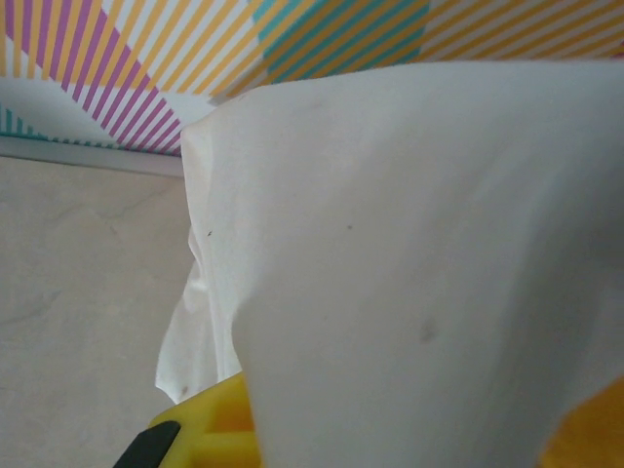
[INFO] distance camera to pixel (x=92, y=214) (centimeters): 34
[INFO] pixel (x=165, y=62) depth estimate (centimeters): 24
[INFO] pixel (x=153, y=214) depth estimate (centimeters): 33
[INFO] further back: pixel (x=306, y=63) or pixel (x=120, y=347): pixel (x=120, y=347)
